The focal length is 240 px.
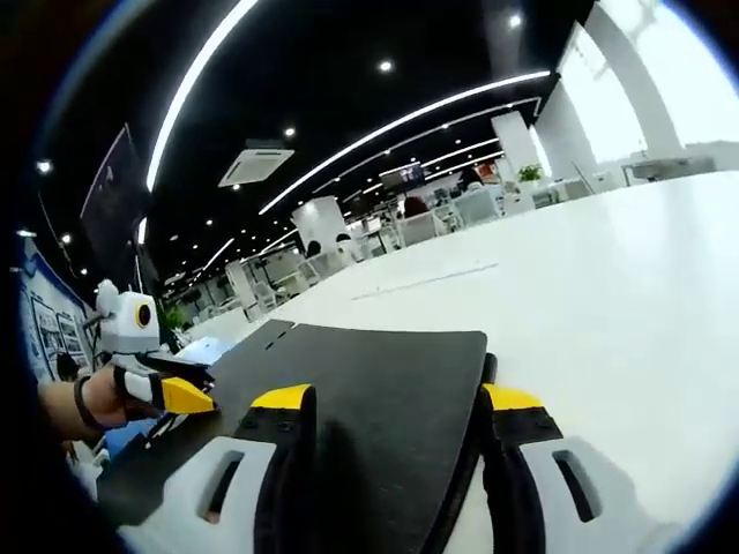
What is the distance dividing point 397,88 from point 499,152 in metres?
3.65

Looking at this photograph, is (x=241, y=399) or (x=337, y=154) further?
(x=337, y=154)

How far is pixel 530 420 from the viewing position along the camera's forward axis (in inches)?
2.69

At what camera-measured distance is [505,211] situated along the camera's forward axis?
272.9 cm

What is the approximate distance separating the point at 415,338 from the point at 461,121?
5.99 meters

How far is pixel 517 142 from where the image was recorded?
4.68 metres

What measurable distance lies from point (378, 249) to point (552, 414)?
3844mm

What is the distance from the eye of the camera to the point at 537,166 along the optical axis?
2.88m

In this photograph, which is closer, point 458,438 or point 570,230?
point 458,438

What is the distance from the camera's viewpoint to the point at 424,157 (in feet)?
18.41

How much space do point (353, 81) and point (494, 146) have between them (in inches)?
169.84

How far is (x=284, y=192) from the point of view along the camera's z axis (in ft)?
14.75

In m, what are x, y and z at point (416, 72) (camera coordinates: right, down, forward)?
(0.308, -2.914, 2.483)

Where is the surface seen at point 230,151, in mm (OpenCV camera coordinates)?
(-2287, -1801, 2494)

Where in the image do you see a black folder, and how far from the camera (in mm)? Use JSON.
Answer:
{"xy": [358, 398], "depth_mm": 124}

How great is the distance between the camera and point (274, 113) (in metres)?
2.28

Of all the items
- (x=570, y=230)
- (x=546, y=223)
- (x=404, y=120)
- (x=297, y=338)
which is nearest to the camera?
(x=297, y=338)

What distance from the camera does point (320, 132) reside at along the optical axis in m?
3.29
